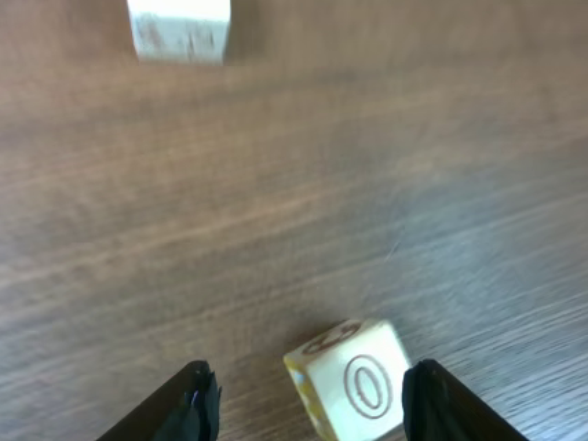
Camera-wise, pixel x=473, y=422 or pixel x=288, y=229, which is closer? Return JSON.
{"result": "pixel x=473, y=422"}
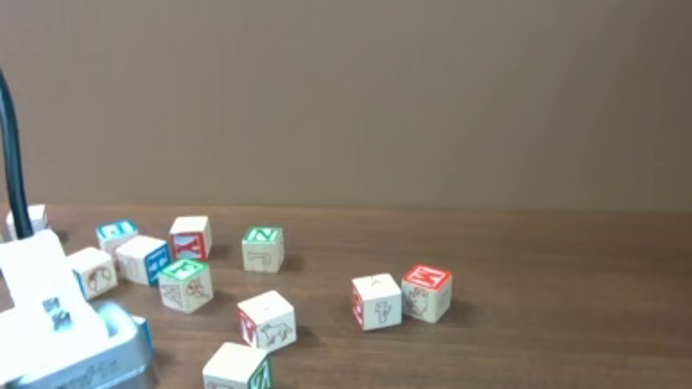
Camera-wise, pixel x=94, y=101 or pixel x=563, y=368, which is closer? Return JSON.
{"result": "pixel x=563, y=368"}
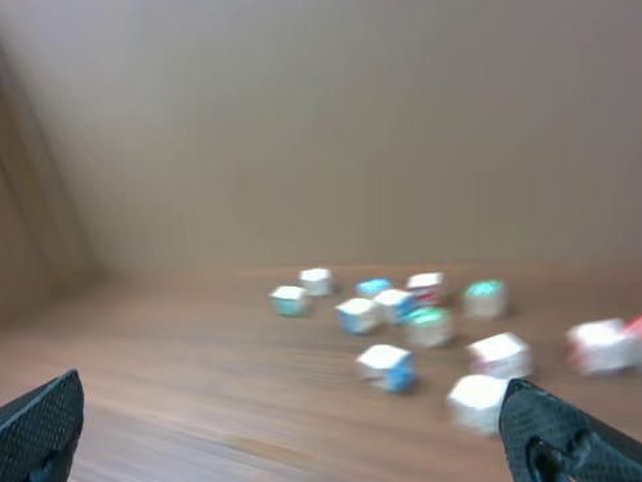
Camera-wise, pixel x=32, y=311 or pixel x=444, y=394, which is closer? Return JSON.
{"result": "pixel x=444, y=394"}
